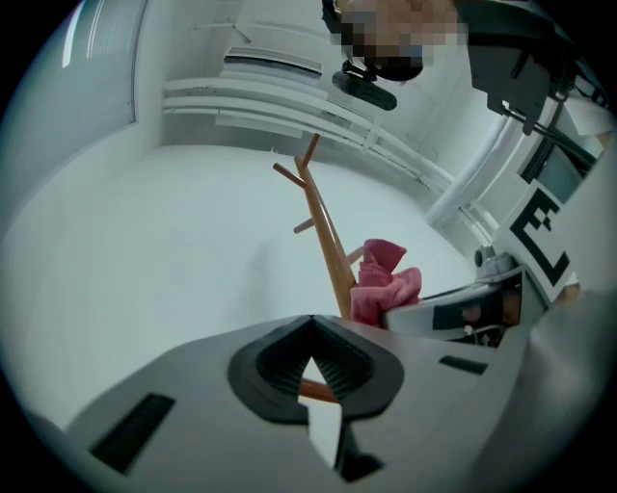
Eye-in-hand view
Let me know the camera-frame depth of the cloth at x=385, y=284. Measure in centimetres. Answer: 13.4cm
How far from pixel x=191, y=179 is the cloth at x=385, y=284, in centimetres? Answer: 82.9cm
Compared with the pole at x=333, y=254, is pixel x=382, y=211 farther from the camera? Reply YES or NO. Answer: YES
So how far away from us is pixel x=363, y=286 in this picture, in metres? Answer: 0.143m
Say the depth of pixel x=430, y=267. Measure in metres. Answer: 0.680m
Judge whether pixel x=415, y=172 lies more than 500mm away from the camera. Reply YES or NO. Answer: YES
